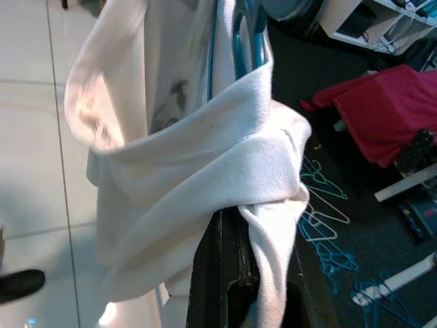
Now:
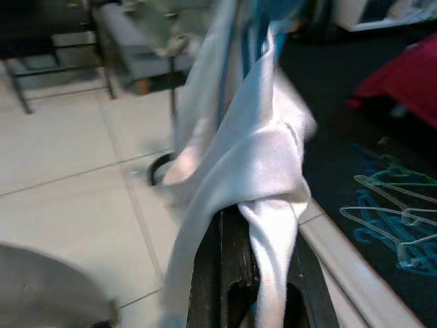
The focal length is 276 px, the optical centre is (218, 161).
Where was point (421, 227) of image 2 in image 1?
[319, 228]
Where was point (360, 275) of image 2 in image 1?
hidden
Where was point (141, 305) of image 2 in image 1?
[40, 237]
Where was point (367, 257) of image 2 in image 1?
hidden
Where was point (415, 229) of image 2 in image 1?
[315, 229]
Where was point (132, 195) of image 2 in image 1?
[61, 124]
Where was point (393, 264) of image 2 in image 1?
hidden
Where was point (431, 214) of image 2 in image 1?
[330, 220]
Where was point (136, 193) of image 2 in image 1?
[66, 122]
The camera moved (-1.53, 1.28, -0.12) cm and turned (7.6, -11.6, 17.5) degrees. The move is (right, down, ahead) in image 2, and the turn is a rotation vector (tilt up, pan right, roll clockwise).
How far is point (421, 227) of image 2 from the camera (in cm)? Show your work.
Match in image 1: (319, 228)
Lens distortion: small
Corrected for the turn = (319, 228) rotated by (-7.6, 11.6, -17.5) degrees = (418, 229)
Shift in x = 418 - 421 = -3 px, too small to triangulate
Depth by eye ≈ 101.7 cm
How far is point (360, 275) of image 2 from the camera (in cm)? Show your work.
Match in image 1: hidden, so can't triangulate
Depth by eye ≈ 90.7 cm
